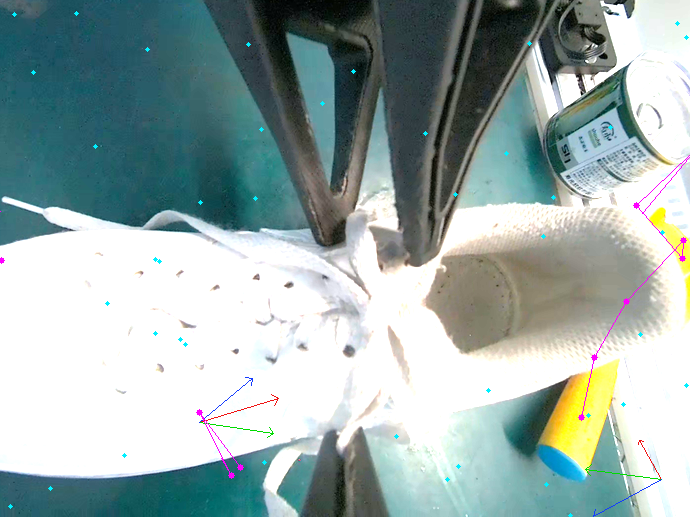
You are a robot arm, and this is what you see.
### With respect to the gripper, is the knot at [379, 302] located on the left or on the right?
right

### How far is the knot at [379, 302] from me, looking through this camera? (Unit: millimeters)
92

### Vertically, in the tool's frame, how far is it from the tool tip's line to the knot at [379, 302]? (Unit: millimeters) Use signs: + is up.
34

